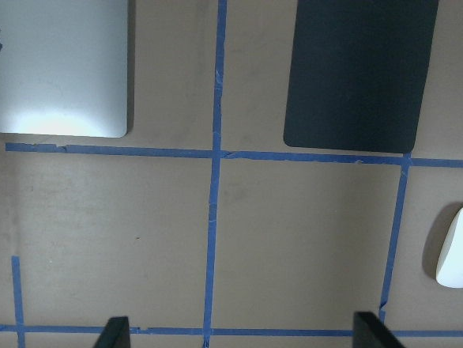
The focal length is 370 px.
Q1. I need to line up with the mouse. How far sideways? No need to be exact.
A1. right by 0.30 m

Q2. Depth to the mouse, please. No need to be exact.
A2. 0.47 m

